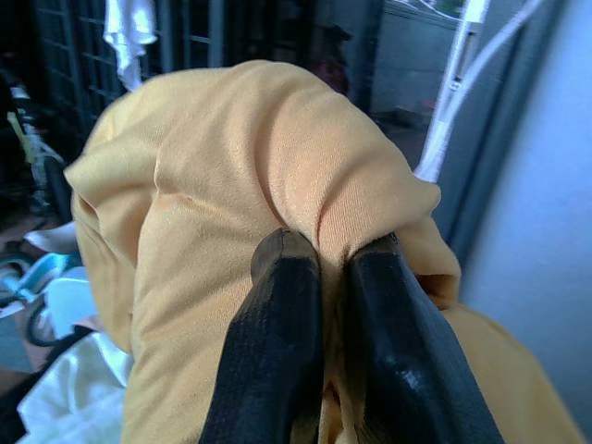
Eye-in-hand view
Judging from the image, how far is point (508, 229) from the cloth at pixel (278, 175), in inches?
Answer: Somewhere around 23.5 in.
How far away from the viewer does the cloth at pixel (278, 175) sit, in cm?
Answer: Maybe 10.1 cm.
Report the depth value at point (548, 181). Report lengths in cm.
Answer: Approximately 53.6 cm.
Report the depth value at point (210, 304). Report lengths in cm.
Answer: It's roughly 11.0 cm from the lens.
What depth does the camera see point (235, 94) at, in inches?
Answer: That's 4.6 in.
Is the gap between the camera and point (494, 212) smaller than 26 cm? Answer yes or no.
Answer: no
